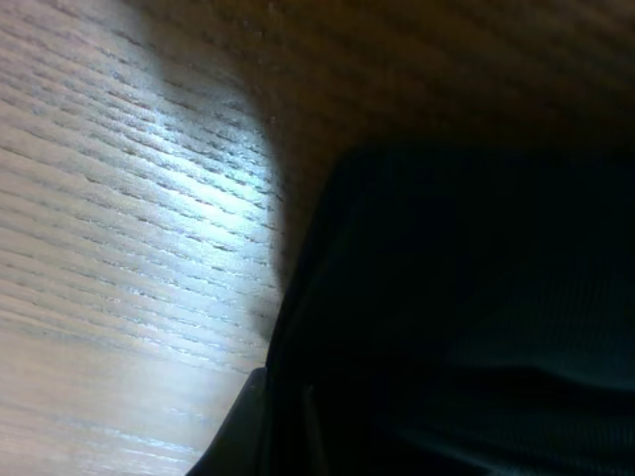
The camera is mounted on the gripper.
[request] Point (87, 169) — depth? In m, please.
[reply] 0.081 meters.
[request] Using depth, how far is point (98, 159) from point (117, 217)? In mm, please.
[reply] 15 millimeters.
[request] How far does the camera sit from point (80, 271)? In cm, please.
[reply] 10.2 centimeters.
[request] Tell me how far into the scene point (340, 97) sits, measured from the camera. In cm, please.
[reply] 7.2 centimeters.
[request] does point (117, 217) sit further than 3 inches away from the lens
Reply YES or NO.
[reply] YES.
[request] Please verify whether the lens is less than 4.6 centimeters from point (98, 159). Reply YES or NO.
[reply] NO.
